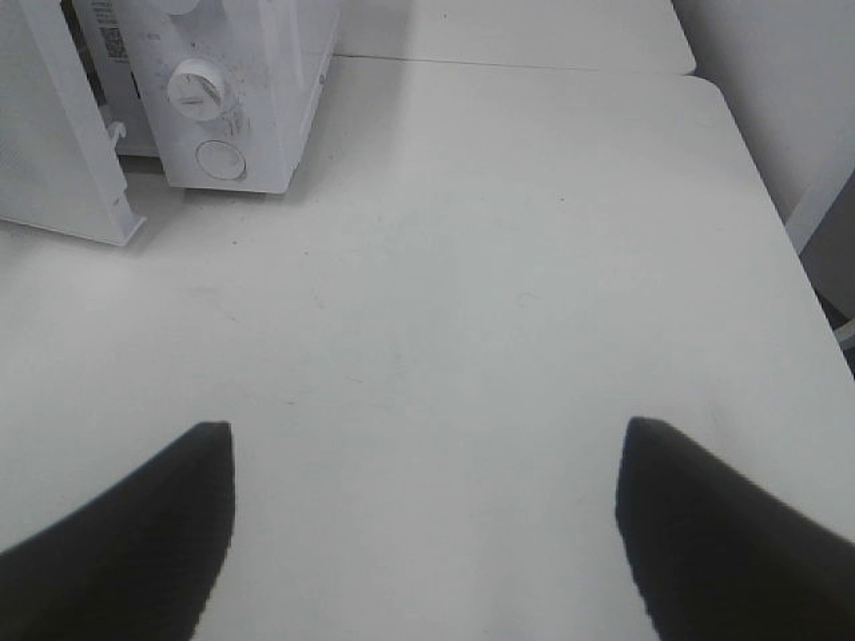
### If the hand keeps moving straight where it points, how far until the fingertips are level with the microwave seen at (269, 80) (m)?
0.375 meters

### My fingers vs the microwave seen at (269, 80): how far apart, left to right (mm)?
Left: 99 millimeters

